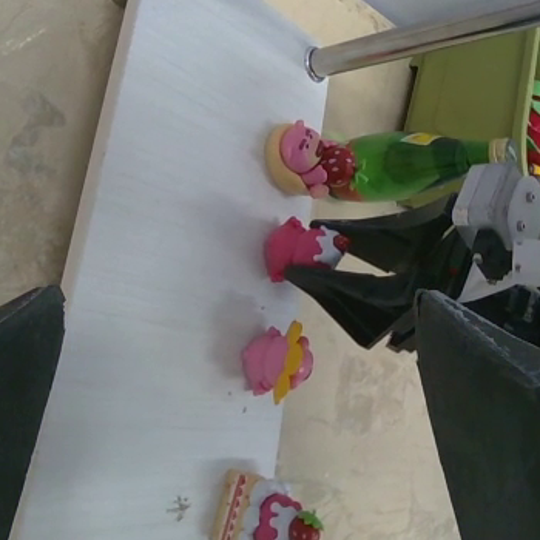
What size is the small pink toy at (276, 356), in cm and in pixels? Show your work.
True span ≈ 4.9 cm
Endpoints: (267, 330), (288, 392)
Apparent span = √((288 − 267)² + (392 − 330)²) = 65 px
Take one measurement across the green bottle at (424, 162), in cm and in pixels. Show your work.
True span ≈ 5.4 cm
Endpoints: (424, 133), (424, 190)
Apparent span = 190 − 133 = 57 px
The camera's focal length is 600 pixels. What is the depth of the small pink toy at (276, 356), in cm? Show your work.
Depth = focal length × true span ÷ apparent span = 600 × 4.9 ÷ 65 = 45.2 cm
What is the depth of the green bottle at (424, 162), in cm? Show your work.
Depth = focal length × true span ÷ apparent span = 600 × 5.4 ÷ 57 = 56.8 cm
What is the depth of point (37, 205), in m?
0.398
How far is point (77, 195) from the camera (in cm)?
41.9
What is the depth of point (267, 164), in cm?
46.5
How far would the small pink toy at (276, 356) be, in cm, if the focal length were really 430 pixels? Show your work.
Depth = focal length × true span ÷ apparent span = 430 × 4.9 ÷ 65 = 32.4 cm
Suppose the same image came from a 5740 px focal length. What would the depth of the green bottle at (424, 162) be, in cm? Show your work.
Depth = focal length × true span ÷ apparent span = 5740 × 5.4 ÷ 57 = 543.8 cm
